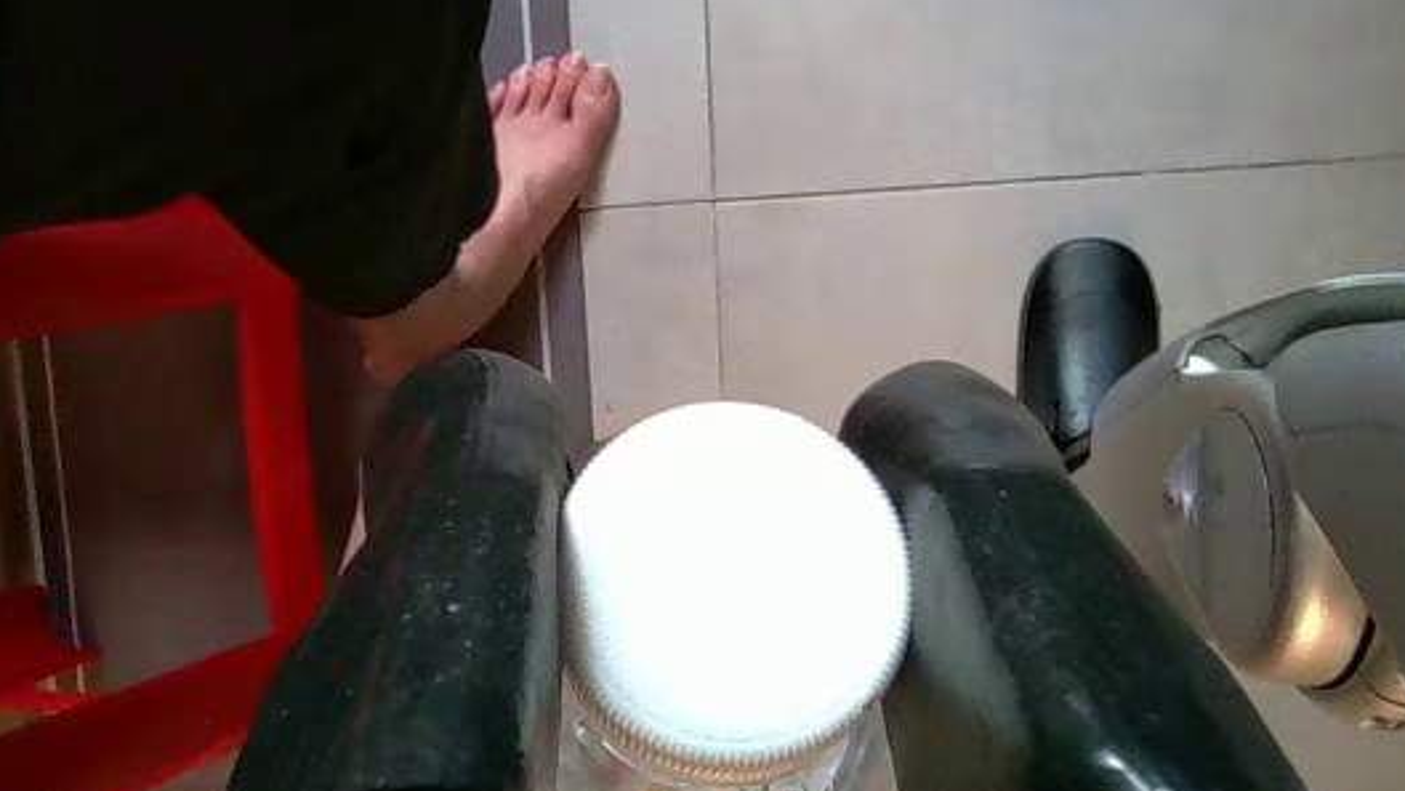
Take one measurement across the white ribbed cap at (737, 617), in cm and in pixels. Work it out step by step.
Physical span ~ 2.7 cm
Edge pixels: (737, 403), (737, 776)
Apparent span = 776 - 403 = 373 px
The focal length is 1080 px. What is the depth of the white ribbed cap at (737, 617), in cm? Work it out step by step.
Distance from the camera = focal length * physical span / apparent span = 1080 * 2.7 / 373 = 7.8 cm
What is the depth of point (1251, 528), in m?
0.267
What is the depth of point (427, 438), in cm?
8.2
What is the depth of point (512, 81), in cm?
68.5
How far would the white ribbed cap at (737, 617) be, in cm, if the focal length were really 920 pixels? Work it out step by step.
Distance from the camera = focal length * physical span / apparent span = 920 * 2.7 / 373 = 6.7 cm
